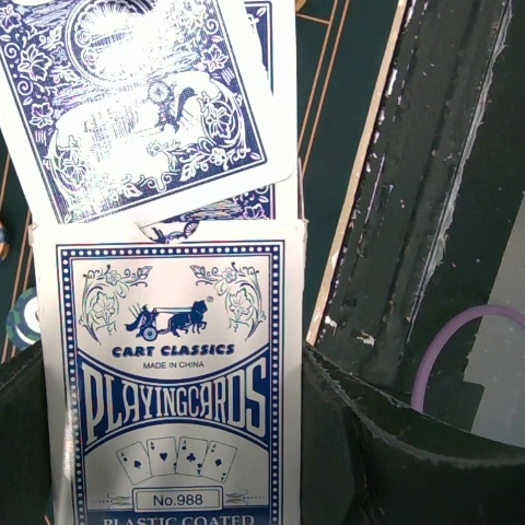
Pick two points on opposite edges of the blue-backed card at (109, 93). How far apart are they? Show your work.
True size ≈ 6.0 cm
Edges: (3, 129), (255, 45)
Size in pixels = √((255 − 3)² + (129 − 45)²) = 266 px
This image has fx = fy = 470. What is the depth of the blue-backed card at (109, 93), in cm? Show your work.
Depth = focal length × true size ÷ size in pixels = 470 × 6.0 ÷ 266 = 10.6 cm
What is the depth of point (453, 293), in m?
0.33
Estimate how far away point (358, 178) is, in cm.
32.2
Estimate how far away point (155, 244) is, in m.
0.11
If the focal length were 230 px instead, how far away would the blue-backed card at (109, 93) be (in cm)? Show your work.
Depth = focal length × true size ÷ size in pixels = 230 × 6.0 ÷ 266 = 5.2 cm
